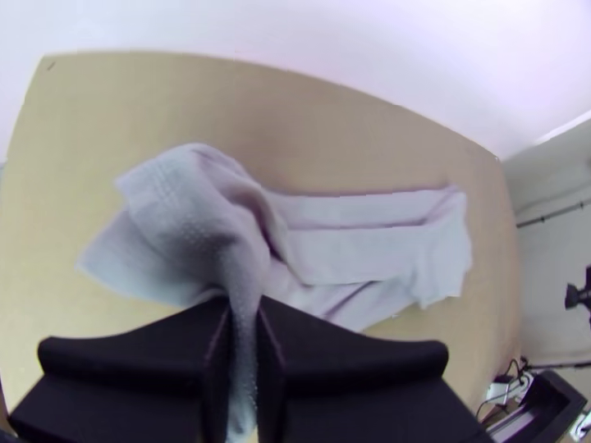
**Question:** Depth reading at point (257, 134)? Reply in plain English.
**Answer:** Close to 34.5 centimeters.

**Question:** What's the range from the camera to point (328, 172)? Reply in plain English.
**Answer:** 38.2 centimeters from the camera.

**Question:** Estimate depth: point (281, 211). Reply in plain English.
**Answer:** Roughly 33.0 centimeters from the viewpoint.

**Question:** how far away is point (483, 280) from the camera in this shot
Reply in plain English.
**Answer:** Depth: 54.9 centimeters.

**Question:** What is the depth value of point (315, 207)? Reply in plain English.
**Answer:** 35.4 centimeters, roughly.

